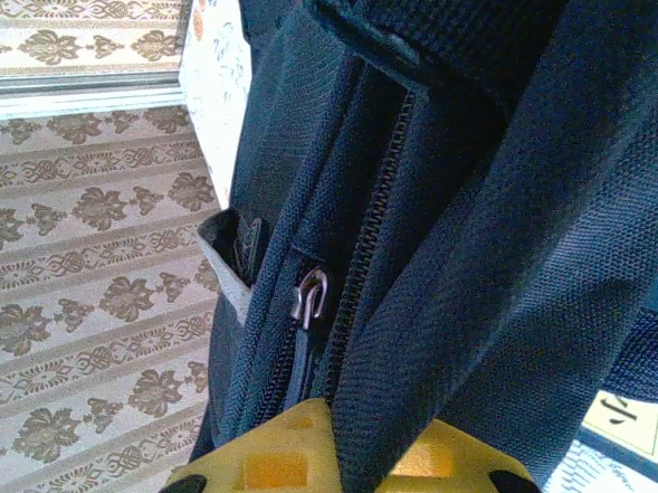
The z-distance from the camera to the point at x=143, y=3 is 57.6 centimetres.
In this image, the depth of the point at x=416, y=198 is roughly 8.2 centimetres.
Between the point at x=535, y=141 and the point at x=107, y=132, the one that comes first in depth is the point at x=535, y=141.
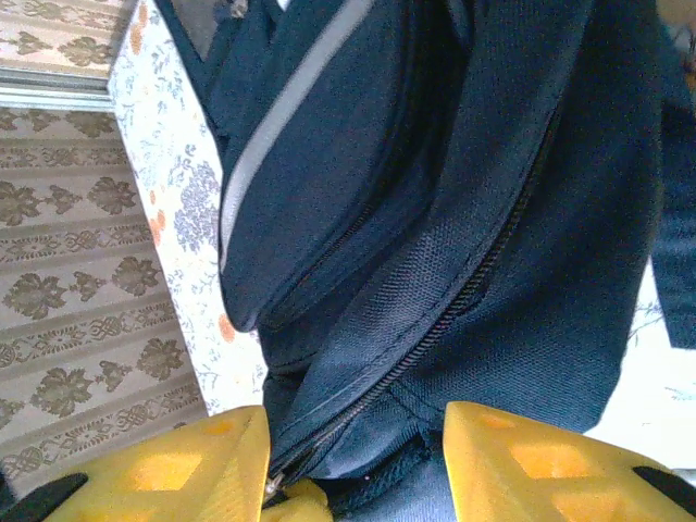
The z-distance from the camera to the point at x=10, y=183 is 61.7 centimetres.
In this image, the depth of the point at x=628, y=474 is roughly 6.0 centimetres.
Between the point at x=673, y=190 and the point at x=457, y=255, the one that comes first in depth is the point at x=457, y=255.
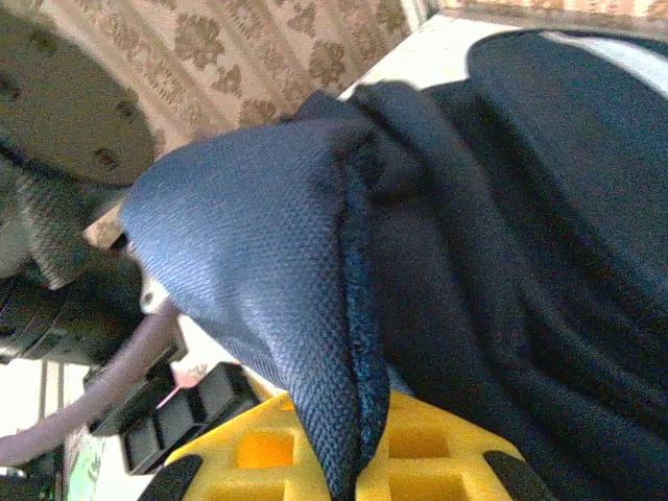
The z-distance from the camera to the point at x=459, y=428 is 6.9 centimetres.
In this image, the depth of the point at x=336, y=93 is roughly 67.1 centimetres.
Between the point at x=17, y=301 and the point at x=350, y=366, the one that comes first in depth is the point at x=350, y=366.
